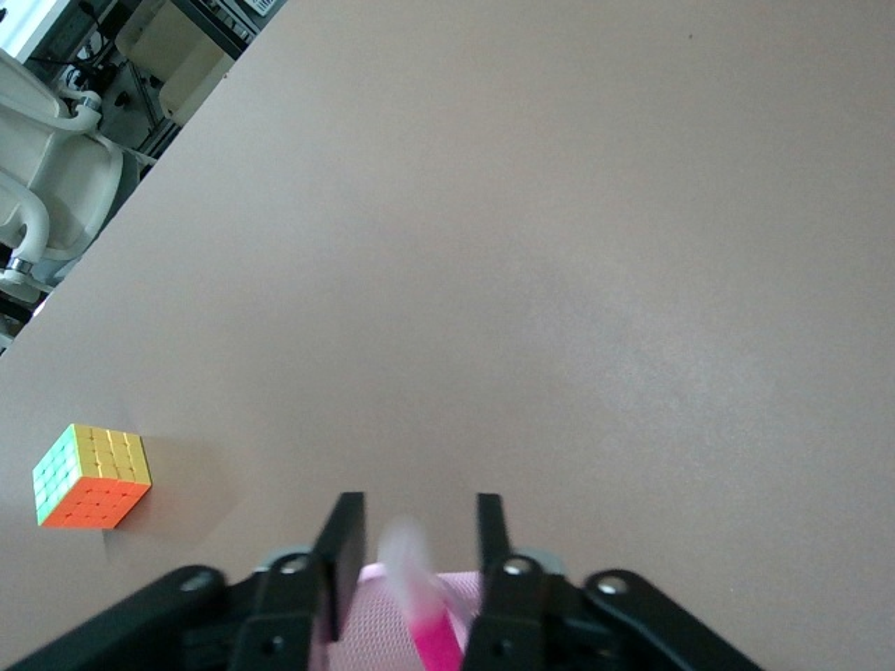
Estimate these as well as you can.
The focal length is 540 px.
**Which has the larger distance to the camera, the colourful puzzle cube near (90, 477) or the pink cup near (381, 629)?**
The farther one is the colourful puzzle cube.

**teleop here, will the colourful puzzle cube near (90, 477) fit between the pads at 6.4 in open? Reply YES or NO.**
YES.

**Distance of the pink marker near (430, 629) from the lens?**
Roughly 19.5 cm.

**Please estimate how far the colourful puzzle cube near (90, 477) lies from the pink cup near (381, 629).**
The distance is about 33.1 cm.

